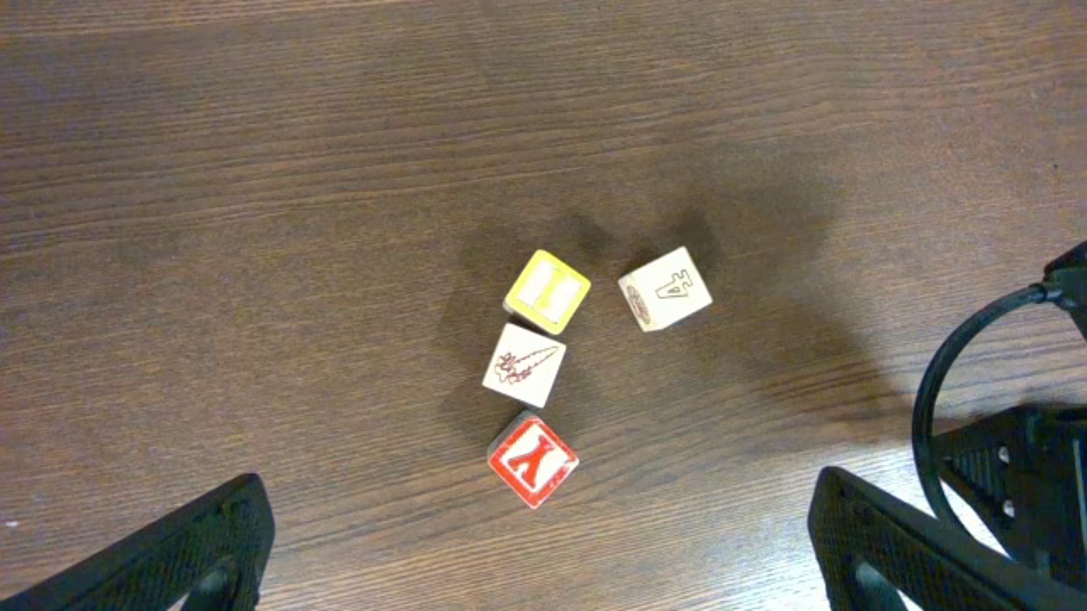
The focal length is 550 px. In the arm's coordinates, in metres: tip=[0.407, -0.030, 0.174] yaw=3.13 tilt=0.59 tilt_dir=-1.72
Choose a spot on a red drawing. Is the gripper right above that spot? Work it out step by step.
Red drawing: pixel (512, 374)
Spot straight below the gripper: (511, 422)
Offset right in the picture ≈ 0.000 m
Offset up in the picture ≈ 0.022 m
Picture right, in the arm's axes = (cos(yaw), sin(yaw)) = (cos(3.13), sin(3.13)) = (-1.000, 0.012)
Picture up, in the arm's axes = (-sin(yaw), cos(yaw)) = (-0.012, -1.000)
Move = offset right × picture right + offset up × picture up = 0.000 × (-1.000, 0.012) + 0.022 × (-0.012, -1.000) = (0.000, -0.022) m
Target = tip + move = (0.407, -0.030) + (0.000, -0.022) = (0.407, -0.052) m
Distance to move = √(0.000² + (-0.022)²) = 0.022 m
Lined up (within 0.02 m)? 0.022 ≥ 0.02, so no
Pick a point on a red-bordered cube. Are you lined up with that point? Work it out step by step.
Red-bordered cube: pixel (534, 460)
Spot straight below the gripper: (511, 422)
Offset right in the picture ≈ 0.010 m
Offset up in the picture ≈ -0.016 m
Picture right, in the arm's axes = (cos(yaw), sin(yaw)) = (cos(3.13), sin(3.13)) = (-1.000, 0.012)
Picture up, in the arm's axes = (-sin(yaw), cos(yaw)) = (-0.012, -1.000)
Move = offset right × picture right + offset up × picture up = 0.010 × (-1.000, 0.012) + (-0.016) × (-0.012, -1.000) = (-0.010, 0.016) m
Target = tip + move = (0.407, -0.030) + (-0.010, 0.016) = (0.397, -0.014) m
Distance to move = √((-0.010)² + 0.016²) = 0.019 m
Lined up (within 0.02 m)? 0.019 < 0.02, so yes
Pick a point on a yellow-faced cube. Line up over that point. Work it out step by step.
Yellow-faced cube: pixel (549, 289)
Spot straight below the gripper: (511, 422)
Offset right in the picture ≈ 0.016 m
Offset up in the picture ≈ 0.061 m
Picture right, in the arm's axes = (cos(yaw), sin(yaw)) = (cos(3.13), sin(3.13)) = (-1.000, 0.012)
Picture up, in the arm's axes = (-sin(yaw), cos(yaw)) = (-0.012, -1.000)
Move = offset right × picture right + offset up × picture up = 0.016 × (-1.000, 0.012) + 0.061 × (-0.012, -1.000) = (-0.017, -0.061) m
Target = tip + move = (0.407, -0.030) + (-0.017, -0.061) = (0.390, -0.091) m
Distance to move = √((-0.017)² + (-0.061)²) = 0.063 m
Lined up before moving (within 0.02 m)? 0.063 ≥ 0.02, so no
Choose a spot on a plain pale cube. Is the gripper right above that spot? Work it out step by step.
Plain pale cube: pixel (666, 291)
Spot straight below the gripper: (511, 422)
Offset right in the picture ≈ 0.071 m
Offset up in the picture ≈ 0.062 m
Picture right, in the arm's axes = (cos(yaw), sin(yaw)) = (cos(3.13), sin(3.13)) = (-1.000, 0.012)
Picture up, in the arm's axes = (-sin(yaw), cos(yaw)) = (-0.012, -1.000)
Move = offset right × picture right + offset up × picture up = 0.071 × (-1.000, 0.012) + 0.062 × (-0.012, -1.000) = (-0.072, -0.061) m
Target = tip + move = (0.407, -0.030) + (-0.072, -0.061) = (0.335, -0.091) m
Distance to move = √((-0.072)² + (-0.061)²) = 0.094 m
Lined up (within 0.02 m)? 0.094 ≥ 0.02, so no
